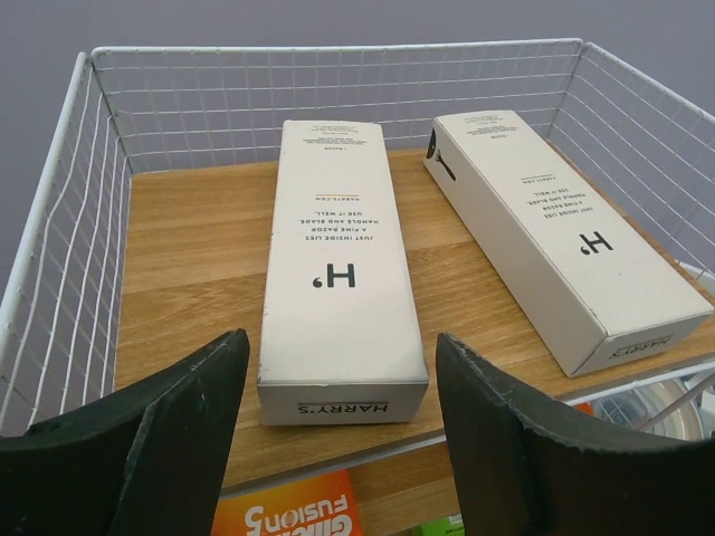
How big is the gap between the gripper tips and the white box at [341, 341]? 0.1 in.
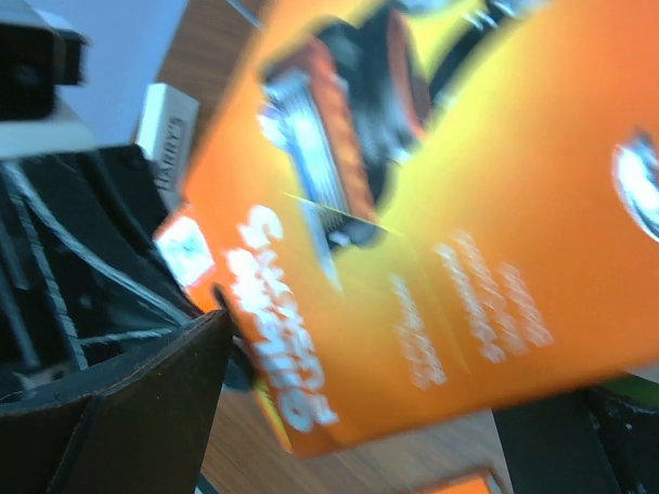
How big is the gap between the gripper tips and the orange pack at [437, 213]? 3.3 in.
